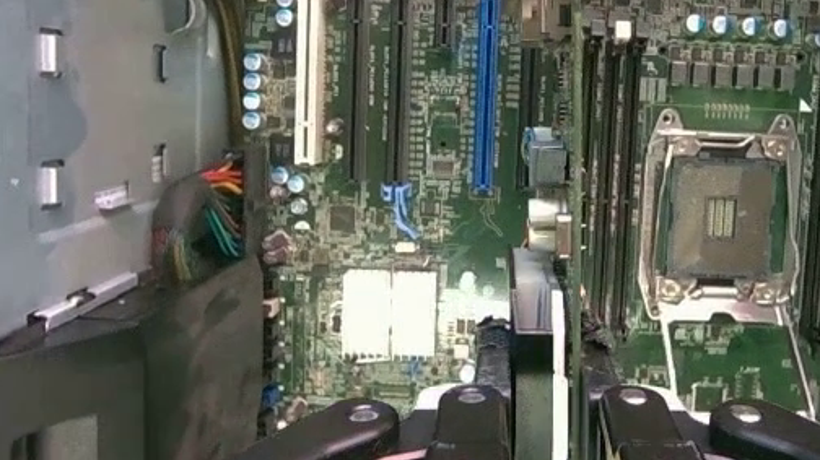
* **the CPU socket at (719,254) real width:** 7.4 centimeters
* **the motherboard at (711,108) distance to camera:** 30.6 centimeters
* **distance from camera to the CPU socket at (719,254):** 31.0 centimeters
